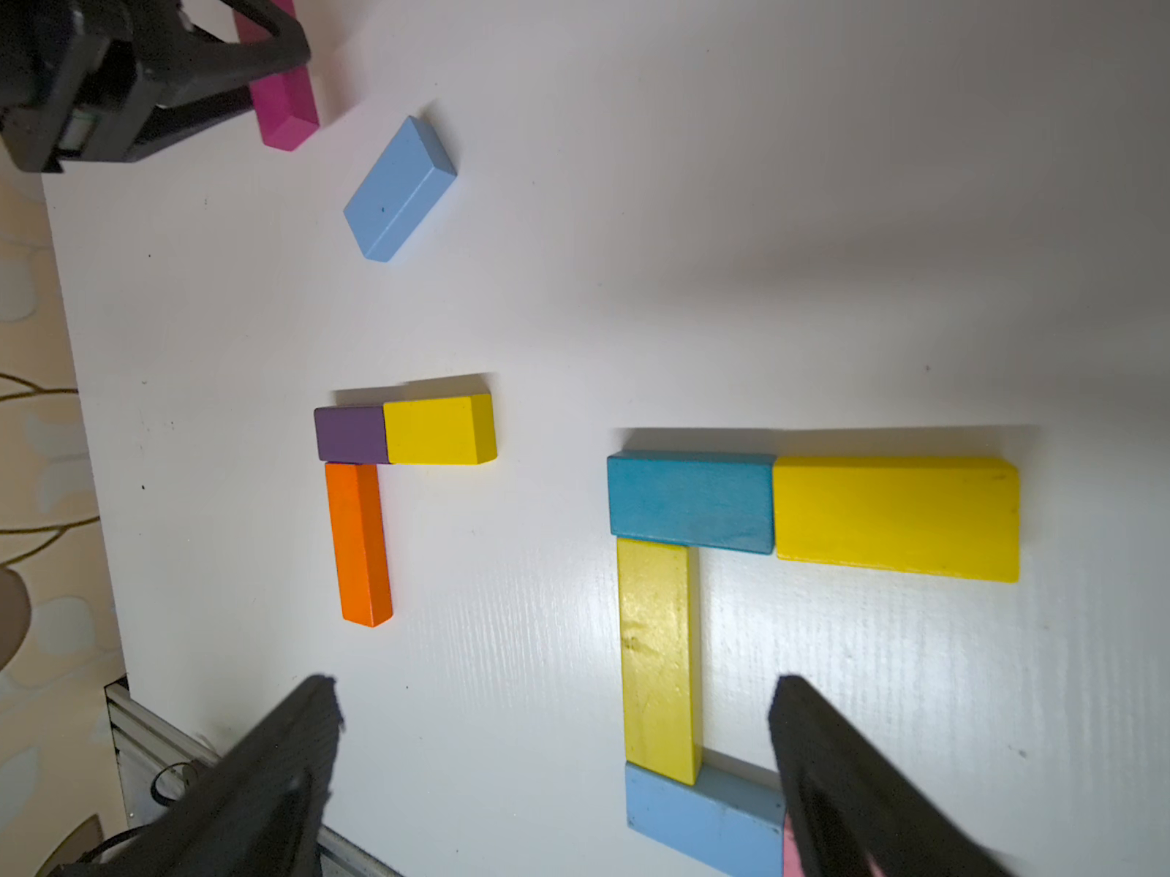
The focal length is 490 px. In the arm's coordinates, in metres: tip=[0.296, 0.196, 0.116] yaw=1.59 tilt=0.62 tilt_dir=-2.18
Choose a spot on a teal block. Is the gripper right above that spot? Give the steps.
Teal block: at (680, 498)
Going straight down, the gripper lands at: (685, 554)
Offset right in the picture ≈ -0.002 m
Offset up in the picture ≈ 0.021 m
Picture right, in the arm's axes = (cos(yaw), sin(yaw)) = (cos(1.59), sin(1.59)) = (-0.019, 1.000)
Picture up, in the arm's axes = (-sin(yaw), cos(yaw)) = (-1.000, -0.019)
Move = offset right × picture right + offset up × picture up = -0.002 × (-0.019, 1.000) + 0.021 × (-1.000, -0.019) = (-0.021, -0.002) m
Target = tip + move = (0.296, 0.196) + (-0.021, -0.002) = (0.275, 0.194) m
Length of the move = √((-0.021)² + (-0.002)²) = 0.021 m
Lined up (within 0.02 m)? 0.021 ≥ 0.02, so no
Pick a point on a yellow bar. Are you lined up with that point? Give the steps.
Yellow bar: at (885, 513)
Going straight down, the gripper lands at: (685, 554)
Offset right in the picture ≈ 0.058 m
Offset up in the picture ≈ 0.024 m
Picture right, in the arm's axes = (cos(yaw), sin(yaw)) = (cos(1.59), sin(1.59)) = (-0.019, 1.000)
Picture up, in the arm's axes = (-sin(yaw), cos(yaw)) = (-1.000, -0.019)
Move = offset right × picture right + offset up × picture up = 0.058 × (-0.019, 1.000) + 0.024 × (-1.000, -0.019) = (-0.025, 0.058) m
Target = tip + move = (0.296, 0.196) + (-0.025, 0.058) = (0.271, 0.254) m
Length of the move = √((-0.025)² + 0.058²) = 0.063 m
Lined up (within 0.02 m)? 0.063 ≥ 0.02, so no
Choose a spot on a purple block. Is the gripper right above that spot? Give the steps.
Purple block: at (348, 427)
Going straight down, the gripper lands at: (685, 554)
Offset right in the picture ≈ -0.182 m
Offset up in the picture ≈ 0.034 m
Picture right, in the arm's axes = (cos(yaw), sin(yaw)) = (cos(1.59), sin(1.59)) = (-0.019, 1.000)
Picture up, in the arm's axes = (-sin(yaw), cos(yaw)) = (-1.000, -0.019)
Move = offset right × picture right + offset up × picture up = -0.182 × (-0.019, 1.000) + 0.034 × (-1.000, -0.019) = (-0.031, -0.183) m
Target = tip + move = (0.296, 0.196) + (-0.031, -0.183) = (0.265, 0.013) m
Length of the move = √((-0.031)² + (-0.183)²) = 0.186 m
Lined up (within 0.02 m)? 0.186 ≥ 0.02, so no
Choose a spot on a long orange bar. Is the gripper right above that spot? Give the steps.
Long orange bar: at (353, 485)
Going straight down, the gripper lands at: (685, 554)
Offset right in the picture ≈ -0.180 m
Offset up in the picture ≈ 0.004 m
Picture right, in the arm's axes = (cos(yaw), sin(yaw)) = (cos(1.59), sin(1.59)) = (-0.019, 1.000)
Picture up, in the arm's axes = (-sin(yaw), cos(yaw)) = (-1.000, -0.019)
Move = offset right × picture right + offset up × picture up = -0.180 × (-0.019, 1.000) + 0.004 × (-1.000, -0.019) = (-0.001, -0.180) m
Target = tip + move = (0.296, 0.196) + (-0.001, -0.180) = (0.295, 0.016) m
Length of the move = √((-0.001)² + (-0.180)²) = 0.180 m
Lined up (within 0.02 m)? 0.180 ≥ 0.02, so no
